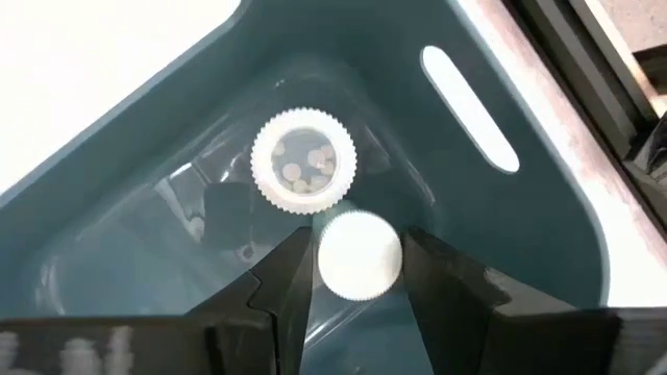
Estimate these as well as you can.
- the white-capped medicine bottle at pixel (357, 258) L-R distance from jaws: left 0.3 cm
